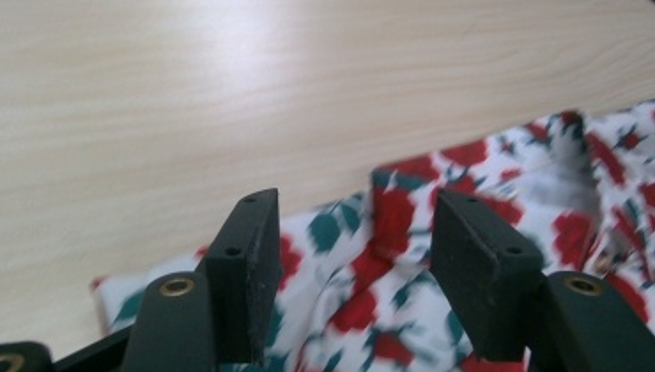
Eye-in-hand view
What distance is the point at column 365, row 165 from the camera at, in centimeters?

21.5 cm from the camera.

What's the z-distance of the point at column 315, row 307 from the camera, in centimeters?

Looks like 15.5 cm.

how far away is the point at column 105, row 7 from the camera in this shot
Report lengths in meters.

Roughly 0.240 m.

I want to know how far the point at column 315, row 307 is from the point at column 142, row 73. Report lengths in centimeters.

They're about 16.2 cm apart.

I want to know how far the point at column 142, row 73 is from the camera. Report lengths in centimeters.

21.5 cm from the camera.

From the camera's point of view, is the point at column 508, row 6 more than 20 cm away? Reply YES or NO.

YES

